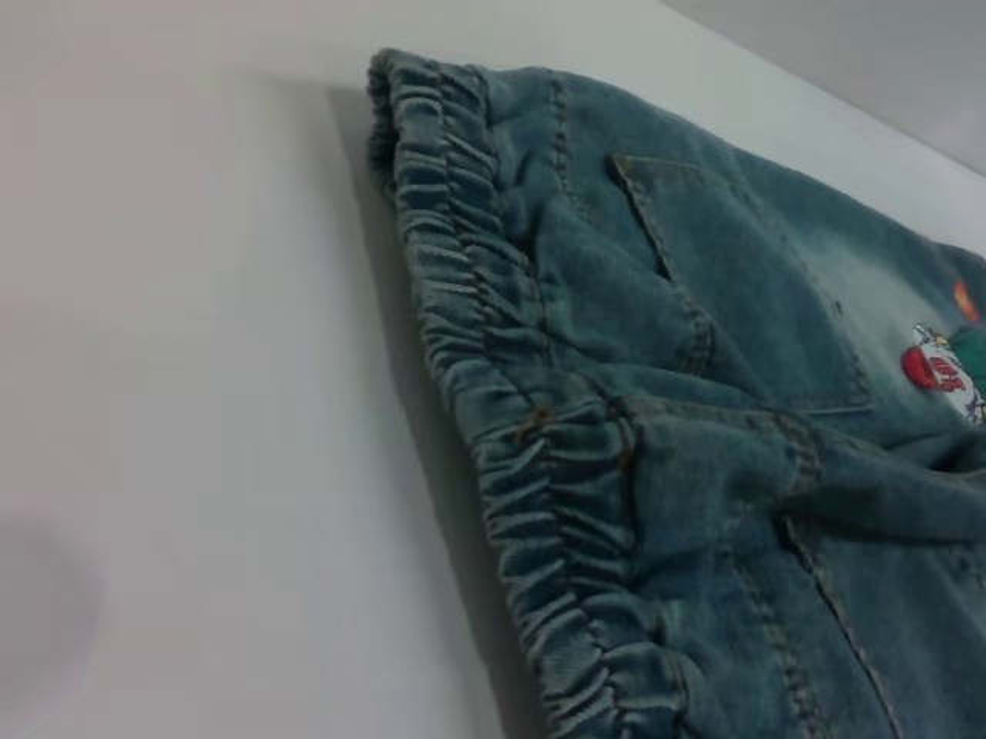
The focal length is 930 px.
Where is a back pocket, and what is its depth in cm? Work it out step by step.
Position in the image: (724, 250)
Edges: (665, 162), (830, 409)
Size in the image = sqrt((830 - 665)^2 + (409 - 162)^2) = 297 px
True size: about 13.0 cm
Distance = focal length * true size / size in the image = 930 * 13.0 / 297 = 40.7 cm
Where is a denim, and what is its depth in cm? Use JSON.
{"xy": [683, 339], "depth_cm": 33.7}
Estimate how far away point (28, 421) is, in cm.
20.7
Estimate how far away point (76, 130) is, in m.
0.249
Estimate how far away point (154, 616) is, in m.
0.202
